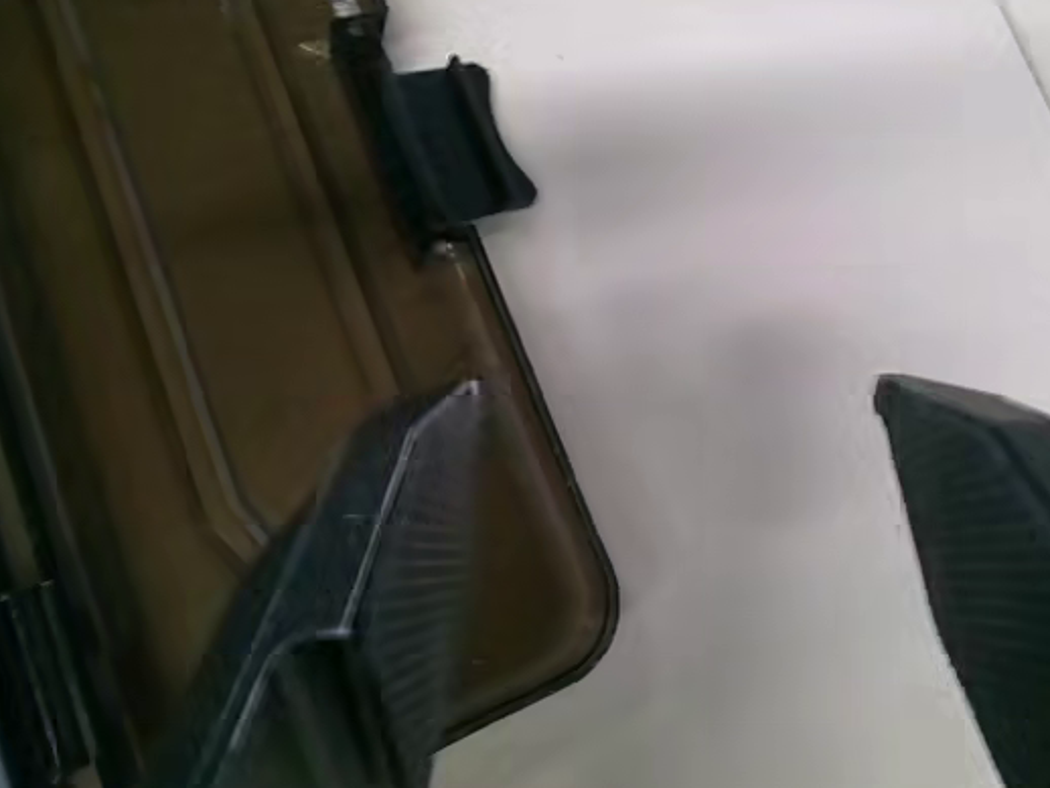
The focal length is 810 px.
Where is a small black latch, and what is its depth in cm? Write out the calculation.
Location: (451, 171)
Opposite edges: (375, 138), (488, 89)
Size in pixels = √((488 - 375)² + (138 - 89)²) = 123 px
Physical size ≈ 2.4 cm
Distance = focal length × physical size / size in pixels = 810 × 2.4 / 123 = 15.8 cm
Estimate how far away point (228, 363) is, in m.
0.13
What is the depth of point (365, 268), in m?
0.14
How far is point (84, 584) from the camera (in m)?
0.12
